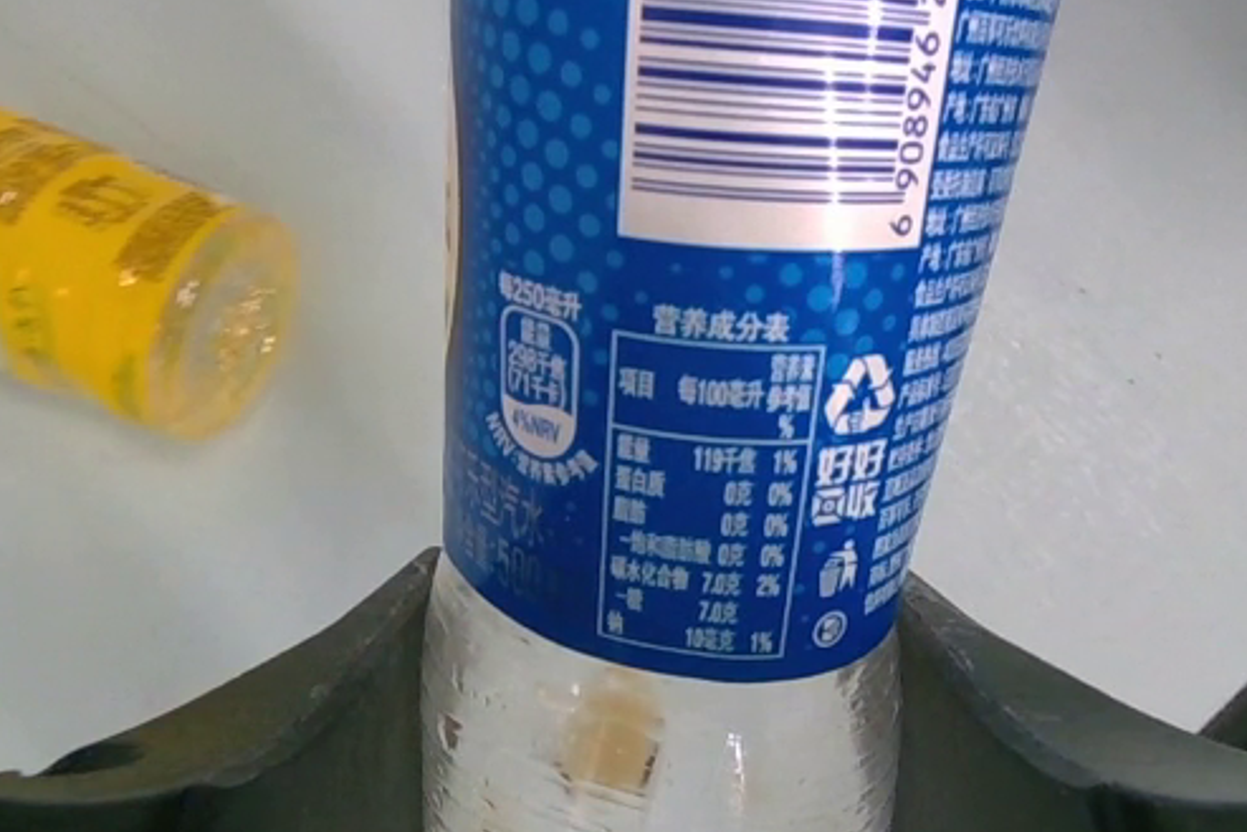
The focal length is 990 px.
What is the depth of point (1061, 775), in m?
0.072
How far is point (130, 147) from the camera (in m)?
0.307
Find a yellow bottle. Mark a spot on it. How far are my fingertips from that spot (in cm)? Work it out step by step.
Where the fingertips would meet: pixel (662, 570), depth ~ 14.9 cm
Yellow bottle: pixel (61, 256), depth ~ 23.9 cm
Forward = object depth - fingertip depth = 23.9 - 14.9 = 9.0 cm
Right of the fingertips ~ -14.8 cm
Down from the fingertips ~ -6.6 cm
Total distance = sqrt(forward**2 + right**2 + down**2) = sqrt(9.0**2 + (-14.8)**2 + (-6.6)**2) = 18.5 cm
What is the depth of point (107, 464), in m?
0.306
